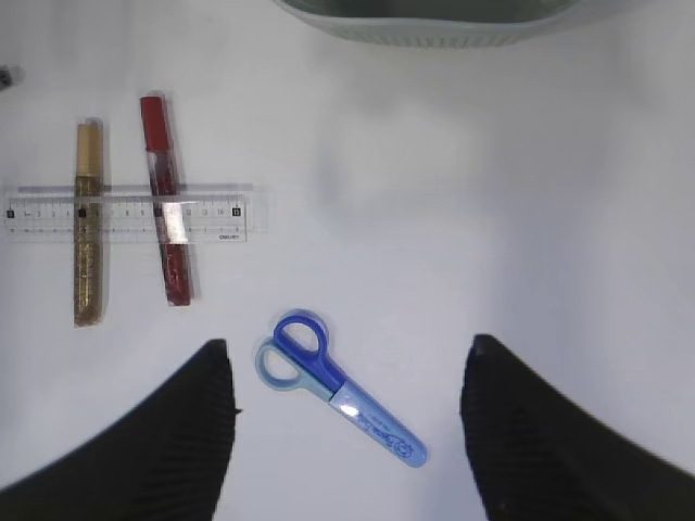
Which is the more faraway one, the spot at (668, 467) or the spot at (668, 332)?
the spot at (668, 332)
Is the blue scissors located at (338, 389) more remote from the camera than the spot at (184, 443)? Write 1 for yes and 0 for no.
1
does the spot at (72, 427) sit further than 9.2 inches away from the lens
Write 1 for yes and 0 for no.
1
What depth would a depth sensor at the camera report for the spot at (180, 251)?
13.2 inches
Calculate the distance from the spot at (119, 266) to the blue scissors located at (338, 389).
6.4 inches
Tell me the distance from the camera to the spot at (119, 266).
13.9 inches
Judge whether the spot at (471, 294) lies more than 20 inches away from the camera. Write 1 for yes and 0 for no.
0
